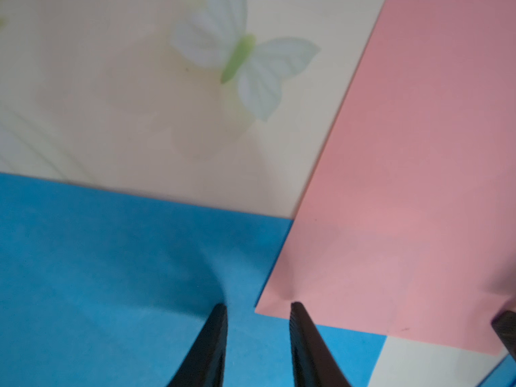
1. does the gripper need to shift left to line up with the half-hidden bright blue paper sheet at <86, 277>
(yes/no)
Yes.
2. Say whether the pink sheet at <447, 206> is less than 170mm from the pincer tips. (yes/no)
Yes.
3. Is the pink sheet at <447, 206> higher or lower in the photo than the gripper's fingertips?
Higher.
